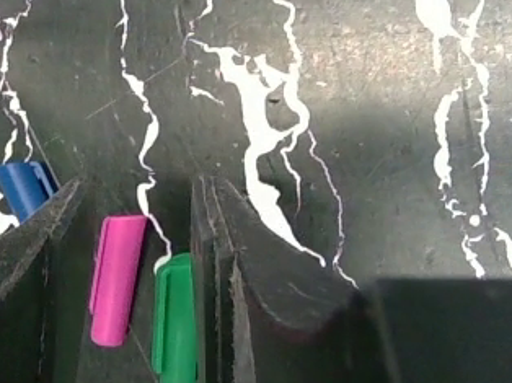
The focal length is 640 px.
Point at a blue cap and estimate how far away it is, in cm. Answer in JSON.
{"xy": [25, 183], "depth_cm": 20.6}
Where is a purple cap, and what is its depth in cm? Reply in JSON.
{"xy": [119, 245], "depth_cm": 19.6}
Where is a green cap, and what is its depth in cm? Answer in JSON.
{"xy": [173, 347], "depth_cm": 19.2}
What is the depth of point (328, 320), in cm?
4.2
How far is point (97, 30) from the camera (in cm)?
21.0
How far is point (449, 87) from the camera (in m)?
0.181
